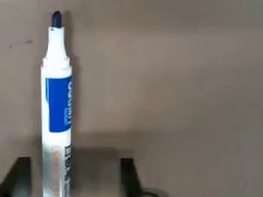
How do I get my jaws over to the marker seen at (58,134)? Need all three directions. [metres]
left 0.008 metres, up 0.024 metres, back 0.010 metres
